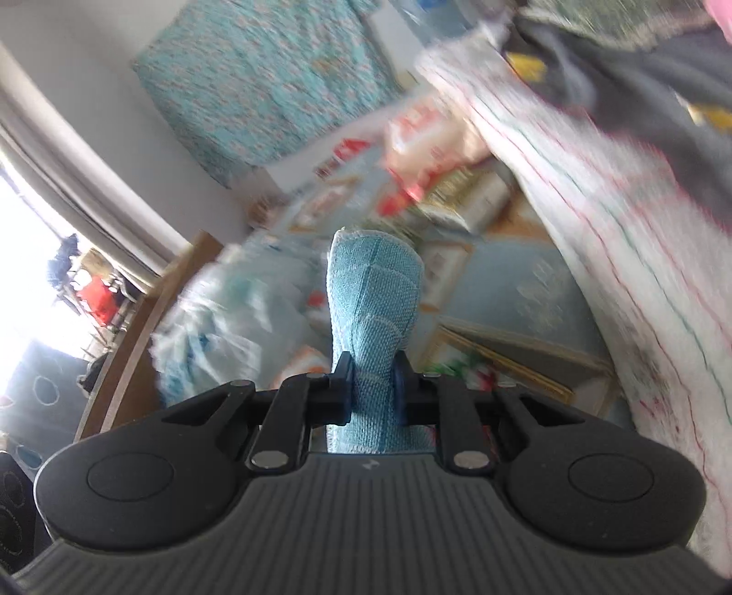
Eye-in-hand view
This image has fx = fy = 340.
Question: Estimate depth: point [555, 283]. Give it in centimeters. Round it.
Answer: 19

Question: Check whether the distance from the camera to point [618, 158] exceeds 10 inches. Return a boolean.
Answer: False

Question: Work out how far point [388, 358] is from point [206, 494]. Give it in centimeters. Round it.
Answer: 8

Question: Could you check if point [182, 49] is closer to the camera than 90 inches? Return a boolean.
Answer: True

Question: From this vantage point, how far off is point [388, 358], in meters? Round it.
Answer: 0.12

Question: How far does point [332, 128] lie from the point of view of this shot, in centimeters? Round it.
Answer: 164

